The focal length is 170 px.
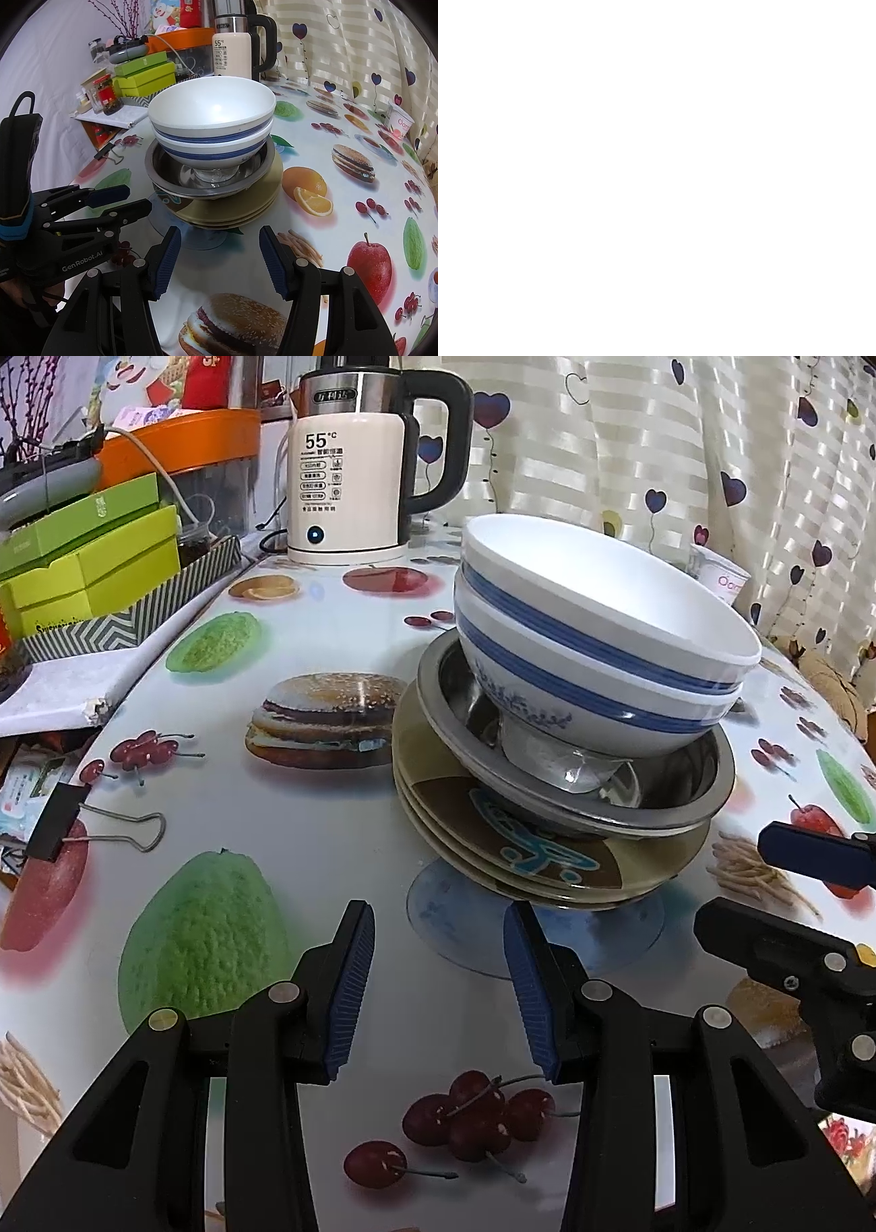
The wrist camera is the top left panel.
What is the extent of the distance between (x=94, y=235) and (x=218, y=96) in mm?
171

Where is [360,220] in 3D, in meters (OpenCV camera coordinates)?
(0.177, 0.043, 0.153)

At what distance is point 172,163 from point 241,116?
9.1 cm

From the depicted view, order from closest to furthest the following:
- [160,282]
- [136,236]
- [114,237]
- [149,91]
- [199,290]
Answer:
1. [160,282]
2. [114,237]
3. [199,290]
4. [136,236]
5. [149,91]

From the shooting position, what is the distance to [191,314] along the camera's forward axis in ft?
0.379

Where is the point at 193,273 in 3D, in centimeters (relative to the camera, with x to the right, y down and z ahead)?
(-2.4, 8.3, 14.2)

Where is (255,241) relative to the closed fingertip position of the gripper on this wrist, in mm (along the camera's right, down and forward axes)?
(36, 18, 29)

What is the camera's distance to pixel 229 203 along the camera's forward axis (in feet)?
0.503

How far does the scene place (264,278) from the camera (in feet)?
0.438

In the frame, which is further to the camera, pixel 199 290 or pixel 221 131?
pixel 199 290

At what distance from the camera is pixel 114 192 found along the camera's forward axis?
16.4 centimetres

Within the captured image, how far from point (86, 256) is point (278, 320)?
156mm

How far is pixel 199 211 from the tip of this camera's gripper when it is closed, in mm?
31

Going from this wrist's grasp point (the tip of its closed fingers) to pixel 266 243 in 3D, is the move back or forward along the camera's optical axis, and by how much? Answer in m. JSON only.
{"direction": "back", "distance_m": 0.032}

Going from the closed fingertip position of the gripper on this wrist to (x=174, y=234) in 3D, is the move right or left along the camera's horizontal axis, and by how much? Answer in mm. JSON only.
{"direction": "left", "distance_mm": 29}

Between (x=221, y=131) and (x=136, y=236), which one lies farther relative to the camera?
(x=136, y=236)

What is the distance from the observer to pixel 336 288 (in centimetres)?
5.6

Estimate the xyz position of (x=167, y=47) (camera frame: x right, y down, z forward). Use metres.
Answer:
(-0.179, -0.489, 0.426)

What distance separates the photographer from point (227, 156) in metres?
0.119

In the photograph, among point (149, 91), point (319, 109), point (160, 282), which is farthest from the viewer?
point (149, 91)

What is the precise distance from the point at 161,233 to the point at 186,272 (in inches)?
2.08

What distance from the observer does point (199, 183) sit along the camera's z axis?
17.9 cm

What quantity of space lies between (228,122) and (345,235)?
17.4 cm

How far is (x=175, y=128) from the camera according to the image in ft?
0.330

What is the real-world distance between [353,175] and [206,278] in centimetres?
24.8

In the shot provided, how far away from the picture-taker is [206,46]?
0.490 meters

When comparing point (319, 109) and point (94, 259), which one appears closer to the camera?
point (94, 259)
